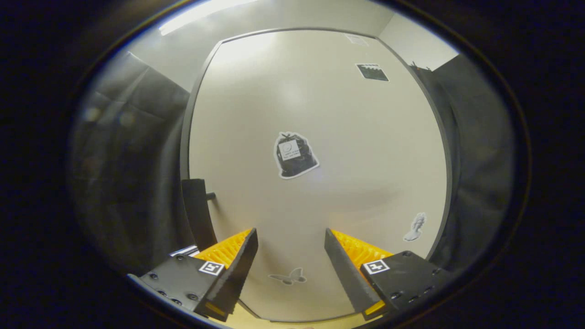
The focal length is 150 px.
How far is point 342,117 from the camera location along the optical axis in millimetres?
154

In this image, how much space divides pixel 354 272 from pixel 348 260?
0.047 ft

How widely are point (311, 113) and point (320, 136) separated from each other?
3.4 cm

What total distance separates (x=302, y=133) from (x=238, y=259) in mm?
149

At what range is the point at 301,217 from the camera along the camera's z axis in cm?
15.1

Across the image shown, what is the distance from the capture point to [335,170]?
0.151 m

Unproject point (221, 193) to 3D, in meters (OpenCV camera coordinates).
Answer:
(-0.093, 0.033, 0.166)

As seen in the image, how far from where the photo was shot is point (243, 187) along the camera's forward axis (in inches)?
6.41

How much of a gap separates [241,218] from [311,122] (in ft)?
0.493

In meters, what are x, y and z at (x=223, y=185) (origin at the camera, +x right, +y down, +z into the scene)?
(-0.090, 0.021, 0.167)

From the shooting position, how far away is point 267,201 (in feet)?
0.517

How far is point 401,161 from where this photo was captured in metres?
0.141

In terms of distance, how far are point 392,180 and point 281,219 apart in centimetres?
13.2

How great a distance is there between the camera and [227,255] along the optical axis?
0.286 feet

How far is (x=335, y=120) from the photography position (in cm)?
15.5

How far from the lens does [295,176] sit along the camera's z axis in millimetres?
156

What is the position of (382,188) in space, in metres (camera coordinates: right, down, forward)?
(0.093, 0.023, 0.142)

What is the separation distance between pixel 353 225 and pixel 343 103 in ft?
0.525
